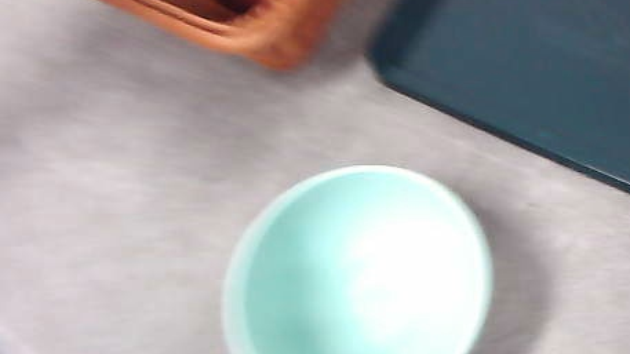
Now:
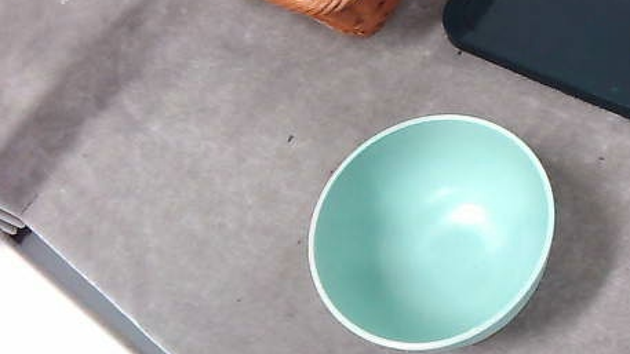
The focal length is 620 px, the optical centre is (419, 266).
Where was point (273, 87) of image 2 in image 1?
[190, 123]
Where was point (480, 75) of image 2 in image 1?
[409, 114]
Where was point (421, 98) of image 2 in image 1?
[348, 138]
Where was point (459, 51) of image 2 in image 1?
[386, 89]
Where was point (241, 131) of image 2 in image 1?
[156, 171]
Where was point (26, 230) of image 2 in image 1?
out of view
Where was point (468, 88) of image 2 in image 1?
[397, 128]
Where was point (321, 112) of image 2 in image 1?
[243, 151]
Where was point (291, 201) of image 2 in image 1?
[212, 249]
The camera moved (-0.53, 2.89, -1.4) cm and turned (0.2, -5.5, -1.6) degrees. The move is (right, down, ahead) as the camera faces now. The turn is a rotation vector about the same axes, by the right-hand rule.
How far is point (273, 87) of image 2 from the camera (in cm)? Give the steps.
Same point in image 1: (190, 123)
Lens distortion: small
With the camera's turn undone = (190, 123) rotated by (-0.2, 5.5, 1.6) degrees = (260, 124)
Parallax in y = 124 − 87 = 37 px
Pixels from centre = 124 − 266 = -142 px
Depth = (focal length × move down − pixels from centre × move ahead) ÷ parallax = (620 × 2.89 − (-142) × (-1.4)) ÷ 37 = (1791.8 − 198.8) ÷ 37 = 1593 ÷ 37 = 43.1 cm
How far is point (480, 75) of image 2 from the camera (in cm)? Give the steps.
Same point in image 1: (409, 114)
Lens distortion: small
With the camera's turn undone = (409, 114) rotated by (-0.2, 5.5, 1.6) degrees = (473, 116)
Parallax in y = 116 − 75 = 41 px
Pixels from centre = 116 − 266 = -150 px
Depth = (focal length × move down − pixels from centre × move ahead) ÷ parallax = (620 × 2.89 − (-150) × (-1.4)) ÷ 41 = (1791.8 − 210) ÷ 41 = 1581.8 ÷ 41 = 38.6 cm
